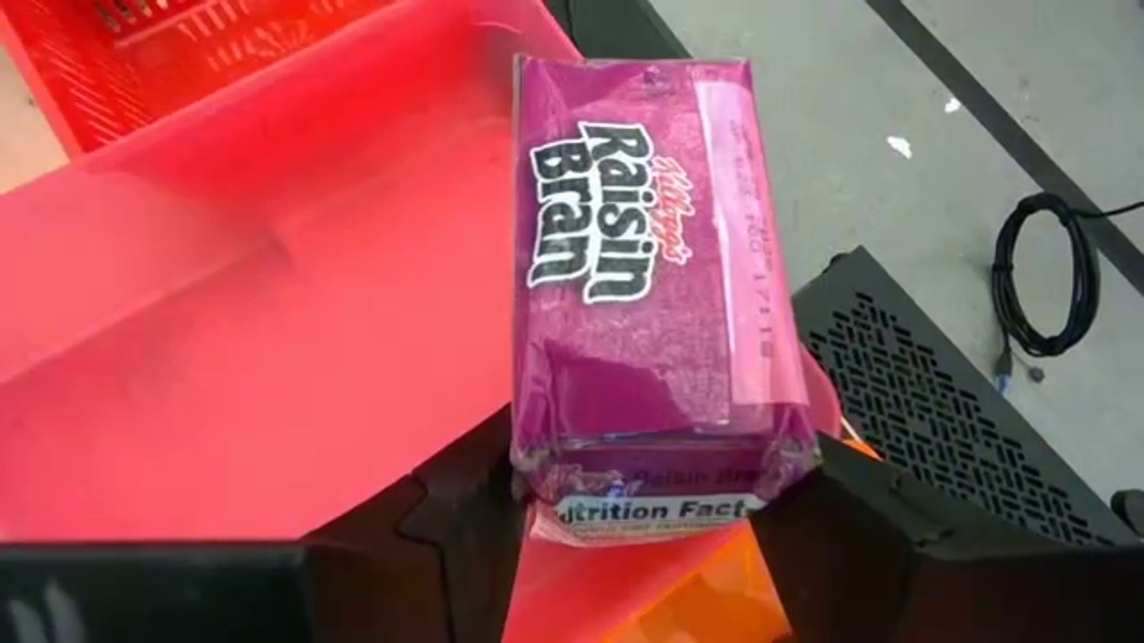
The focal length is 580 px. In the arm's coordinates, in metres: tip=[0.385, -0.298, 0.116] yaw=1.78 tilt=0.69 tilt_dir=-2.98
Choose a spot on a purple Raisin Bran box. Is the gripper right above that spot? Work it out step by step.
Purple Raisin Bran box: at (635, 268)
Where the gripper would land: (631, 424)
Gap right in the image ≈ -0.004 m
Gap up in the image ≈ 0.016 m
Image right, in the arm's axes = (cos(yaw), sin(yaw)) = (cos(1.78), sin(1.78)) = (-0.208, 0.978)
Image up, in the arm's axes = (-sin(yaw), cos(yaw)) = (-0.978, -0.208)
Move = gap right · image right + gap up · image up = -0.004 · (-0.208, 0.978) + 0.016 · (-0.978, -0.208) = (-0.015, -0.007) m
New position = tip + move = (0.385, -0.298) + (-0.015, -0.007) = (0.370, -0.305) m
Length of the move = √((-0.015)² + (-0.007)²) = 0.017 m
Lined up (within 0.02 m)? 0.017 < 0.02, so yes
